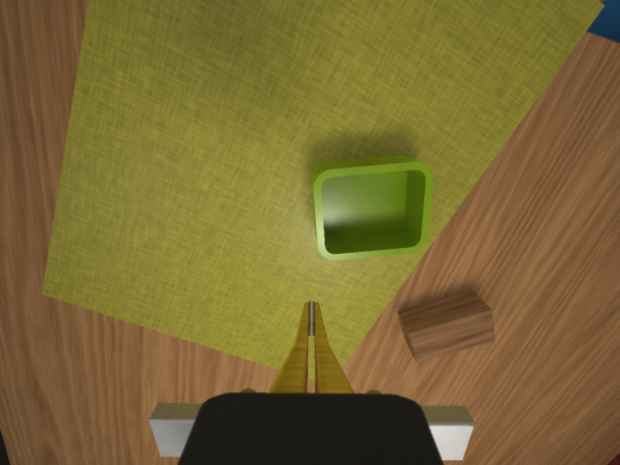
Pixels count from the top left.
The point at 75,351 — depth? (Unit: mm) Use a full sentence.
The point at 75,351 lies at roughly 354 mm from the camera.
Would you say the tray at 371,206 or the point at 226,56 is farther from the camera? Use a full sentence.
Between the tray at 371,206 and the point at 226,56, the greater distance from the camera belongs to the tray at 371,206.
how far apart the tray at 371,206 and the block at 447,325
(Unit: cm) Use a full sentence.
The distance from the tray at 371,206 to the block at 447,325 is 16.0 cm.
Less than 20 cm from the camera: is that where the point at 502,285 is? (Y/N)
N
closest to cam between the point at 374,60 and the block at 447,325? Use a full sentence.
Between the block at 447,325 and the point at 374,60, the nearer to the camera turns out to be the point at 374,60.
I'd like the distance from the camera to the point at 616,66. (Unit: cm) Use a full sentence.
In this image, the depth of the point at 616,66 is roughly 25.1 cm.
